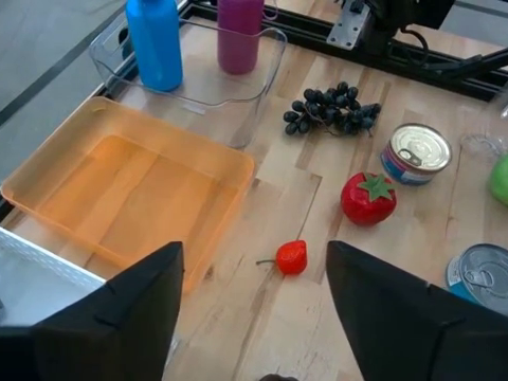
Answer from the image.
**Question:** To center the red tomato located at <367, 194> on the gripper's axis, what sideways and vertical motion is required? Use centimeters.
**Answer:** right by 15.9 centimeters and down by 8.6 centimeters

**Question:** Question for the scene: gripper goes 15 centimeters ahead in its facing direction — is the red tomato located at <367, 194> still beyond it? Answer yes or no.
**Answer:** yes

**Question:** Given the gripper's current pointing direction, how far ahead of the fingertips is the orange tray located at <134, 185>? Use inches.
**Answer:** 14.1 inches

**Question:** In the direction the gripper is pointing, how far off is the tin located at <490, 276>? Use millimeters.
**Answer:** 238 millimeters

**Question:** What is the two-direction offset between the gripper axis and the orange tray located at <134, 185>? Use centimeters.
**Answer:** left by 13.9 centimeters and down by 9.8 centimeters

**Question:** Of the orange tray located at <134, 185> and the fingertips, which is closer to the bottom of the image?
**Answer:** the fingertips

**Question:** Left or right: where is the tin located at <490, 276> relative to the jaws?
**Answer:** right

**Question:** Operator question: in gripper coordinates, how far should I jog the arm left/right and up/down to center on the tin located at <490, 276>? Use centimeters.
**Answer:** right by 29.3 centimeters and down by 16.7 centimeters

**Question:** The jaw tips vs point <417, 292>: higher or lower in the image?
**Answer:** higher

